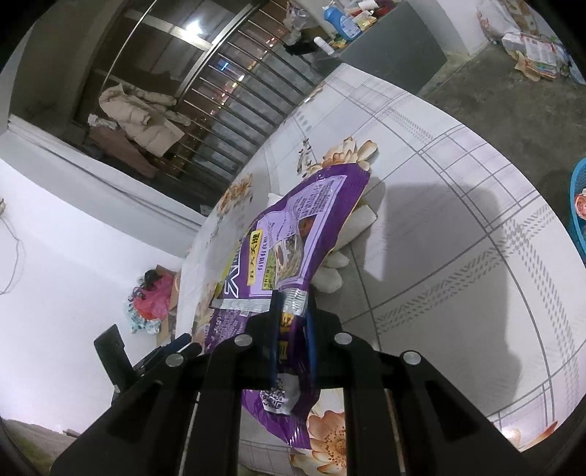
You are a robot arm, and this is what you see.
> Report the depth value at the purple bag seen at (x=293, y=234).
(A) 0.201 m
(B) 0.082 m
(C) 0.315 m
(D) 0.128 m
D
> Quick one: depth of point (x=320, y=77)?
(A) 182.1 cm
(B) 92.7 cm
A
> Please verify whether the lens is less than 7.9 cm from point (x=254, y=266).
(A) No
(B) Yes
A
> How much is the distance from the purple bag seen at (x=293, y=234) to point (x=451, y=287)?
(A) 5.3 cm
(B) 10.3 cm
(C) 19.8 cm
B
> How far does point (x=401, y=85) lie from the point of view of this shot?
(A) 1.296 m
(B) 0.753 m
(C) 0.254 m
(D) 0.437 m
B
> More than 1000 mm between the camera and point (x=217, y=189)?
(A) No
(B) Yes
B
